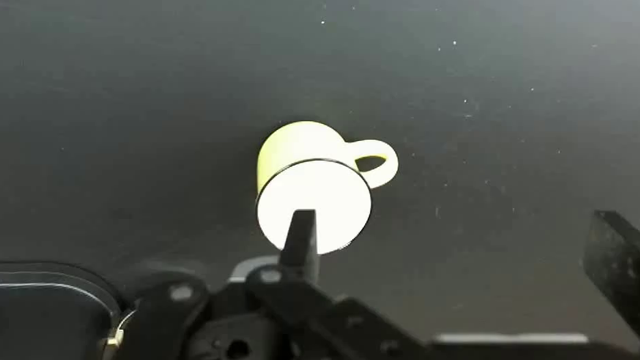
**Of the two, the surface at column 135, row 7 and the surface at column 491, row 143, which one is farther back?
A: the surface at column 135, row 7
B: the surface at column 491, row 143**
B

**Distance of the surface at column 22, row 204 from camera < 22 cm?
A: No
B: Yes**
A

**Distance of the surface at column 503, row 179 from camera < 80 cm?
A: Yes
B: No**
A

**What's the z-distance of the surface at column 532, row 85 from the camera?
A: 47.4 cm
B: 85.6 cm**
A

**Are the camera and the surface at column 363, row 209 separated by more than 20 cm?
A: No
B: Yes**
B

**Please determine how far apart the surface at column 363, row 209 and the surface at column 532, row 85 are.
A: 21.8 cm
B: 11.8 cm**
A

